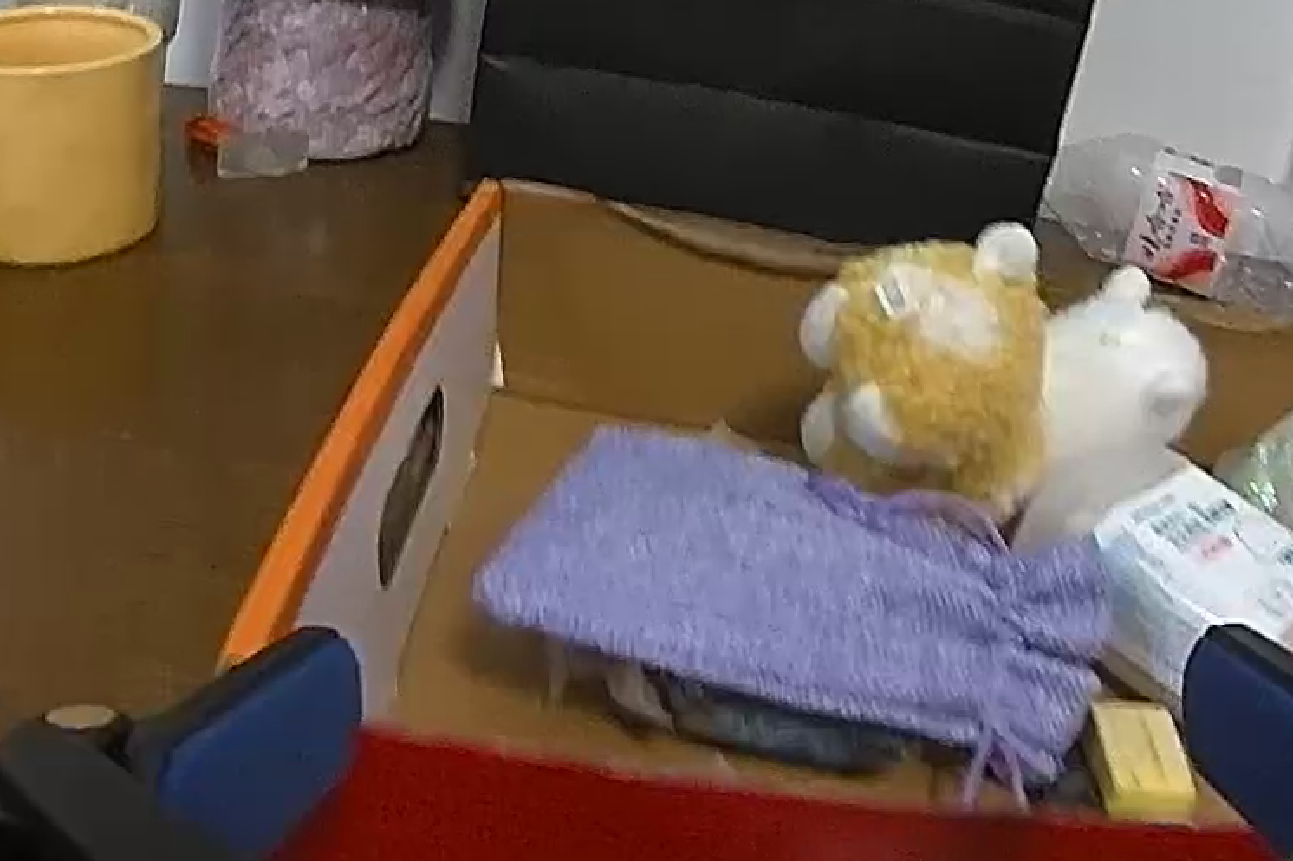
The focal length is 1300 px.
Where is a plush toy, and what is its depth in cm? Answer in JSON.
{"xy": [994, 364], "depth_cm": 31.2}
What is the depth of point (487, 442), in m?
0.385
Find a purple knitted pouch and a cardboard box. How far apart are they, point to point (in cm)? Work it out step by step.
Purple knitted pouch: pixel (786, 589), depth ≈ 26.6 cm
Cardboard box: pixel (361, 451), depth ≈ 24.8 cm
Offset across the image ≈ 9.0 cm
Depth offset = 26.6 − 24.8 = 1.8 cm
Total distance = √(offset across the image² + depth offset²) = √(9.0² + 1.8²) = 9.2 cm
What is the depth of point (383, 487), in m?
0.270
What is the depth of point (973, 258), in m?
0.319
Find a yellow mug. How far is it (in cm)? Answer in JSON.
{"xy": [32, 139], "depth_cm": 40.7}
